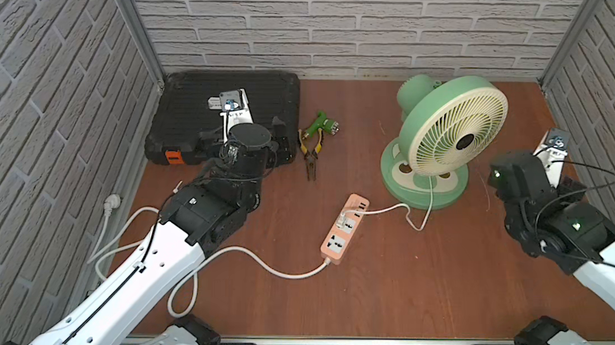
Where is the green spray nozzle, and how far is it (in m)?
(321, 121), 1.092 m
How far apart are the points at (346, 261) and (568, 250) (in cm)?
48.3
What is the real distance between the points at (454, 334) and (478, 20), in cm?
77.4
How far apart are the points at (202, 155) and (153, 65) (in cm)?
37.7
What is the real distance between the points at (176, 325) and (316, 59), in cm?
78.3
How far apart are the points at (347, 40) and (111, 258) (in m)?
0.797
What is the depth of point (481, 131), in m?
0.821
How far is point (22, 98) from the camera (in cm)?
70.4
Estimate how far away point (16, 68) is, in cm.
69.5
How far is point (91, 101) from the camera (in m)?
0.913
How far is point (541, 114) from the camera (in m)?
1.169
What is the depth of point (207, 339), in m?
0.652
